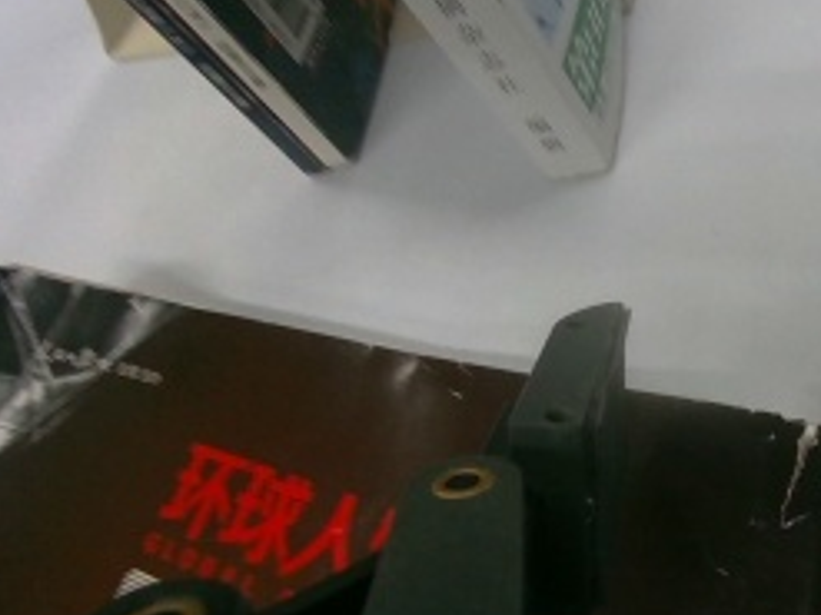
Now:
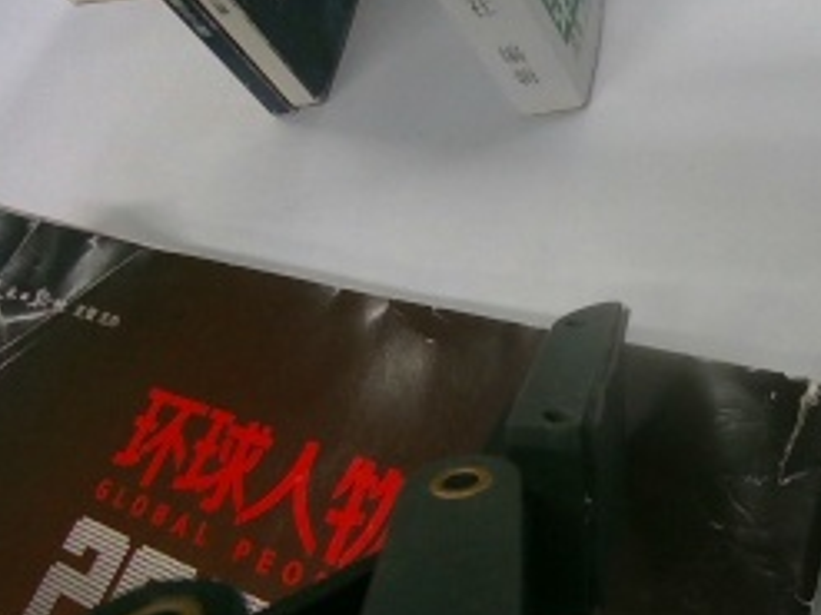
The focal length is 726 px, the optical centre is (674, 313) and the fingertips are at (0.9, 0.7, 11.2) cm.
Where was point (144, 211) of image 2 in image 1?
[184, 271]
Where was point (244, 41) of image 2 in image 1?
[280, 110]
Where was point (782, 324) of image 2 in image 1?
[789, 363]
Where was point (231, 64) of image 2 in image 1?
[267, 130]
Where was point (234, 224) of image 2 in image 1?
[270, 283]
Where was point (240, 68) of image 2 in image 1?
[275, 132]
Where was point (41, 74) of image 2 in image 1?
[86, 132]
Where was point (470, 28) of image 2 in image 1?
[498, 104]
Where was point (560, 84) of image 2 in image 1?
[585, 150]
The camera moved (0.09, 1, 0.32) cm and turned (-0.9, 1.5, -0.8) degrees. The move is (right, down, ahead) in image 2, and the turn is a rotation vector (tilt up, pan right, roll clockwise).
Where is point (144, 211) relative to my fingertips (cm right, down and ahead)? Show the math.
Match in image 1: (184, 271)
Lens distortion: small
Corrected for the turn = (184, 271) rotated by (0.9, -1.5, 0.8) degrees = (156, 252)
Shift in y = 252 - 211 = 41 px
Pixels from centre = 252 - 313 = -61 px
Depth = (focal length * move down - pixels from centre * move ahead) / shift = (726 * 1 - (-61) * 0.32) / 41 = (726 - (-19.52)) / 41 = 745.52 / 41 = 18.2 cm
Right of the camera = (x - centre x) * depth / focal length = (144 - 674) * 18.2 / 726 = -13.3 cm
Down from the camera = (y - centre y) * depth / focal length = (211 - 313) * 18.2 / 726 = -2.6 cm
Offset = (right, down, depth) - fingertips = (-13.3, -2.6, 18.2) - (0.9, 0.7, 11.2) = (-14.2, -3.3, 7.0) cm
Is that point where the fingertips would close? no
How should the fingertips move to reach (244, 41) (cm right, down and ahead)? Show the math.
Match in image 1: (280, 110)
Lens distortion: small
Corrected for the turn = (280, 110) rotated by (0.9, -1.5, 0.8) degrees = (256, 89)
Shift in y = 89 - 41 = 48 px
Pixels from centre = 89 - 313 = -224 px
Depth = (focal length * move down - pixels from centre * move ahead) / shift = (726 * 1 - (-224) * 0.32) / 48 = (726 - (-71.68)) / 48 = 797.68 / 48 = 16.6 cm
Right of the camera = (x - centre x) * depth / focal length = (244 - 674) * 16.6 / 726 = -9.8 cm
Down from the camera = (y - centre y) * depth / focal length = (41 - 313) * 16.6 / 726 = -6.2 cm
Offset = (right, down, depth) - fingertips = (-9.8, -6.2, 16.6) - (0.9, 0.7, 11.2) = (-10.7, -6.9, 5.4) cm
Is that point where the fingertips would close? no
